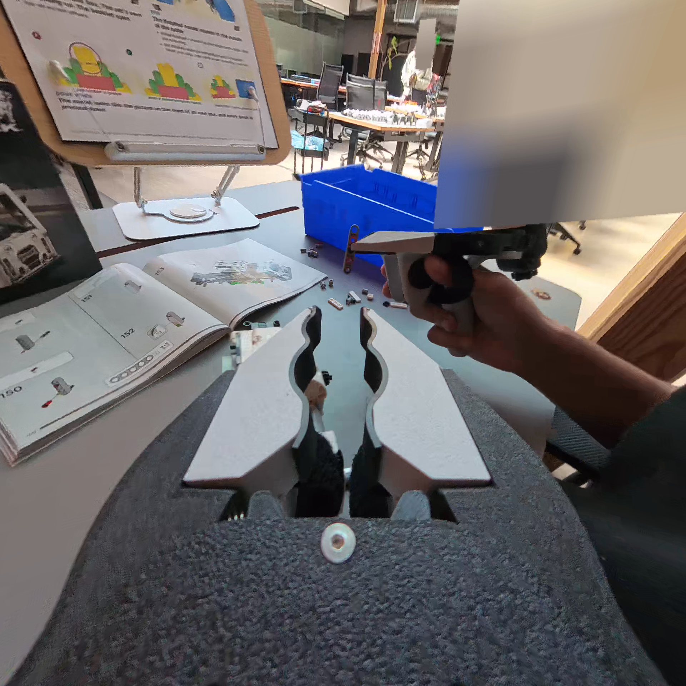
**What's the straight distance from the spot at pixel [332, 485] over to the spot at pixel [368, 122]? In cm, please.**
344.4 centimeters

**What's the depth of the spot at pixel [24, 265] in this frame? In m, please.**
0.316 meters

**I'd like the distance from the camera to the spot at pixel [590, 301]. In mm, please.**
2212 millimeters

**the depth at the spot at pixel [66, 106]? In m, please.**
0.333 meters

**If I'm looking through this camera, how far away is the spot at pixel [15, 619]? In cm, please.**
15.3 centimeters

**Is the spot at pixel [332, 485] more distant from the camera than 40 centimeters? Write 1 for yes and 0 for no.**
0

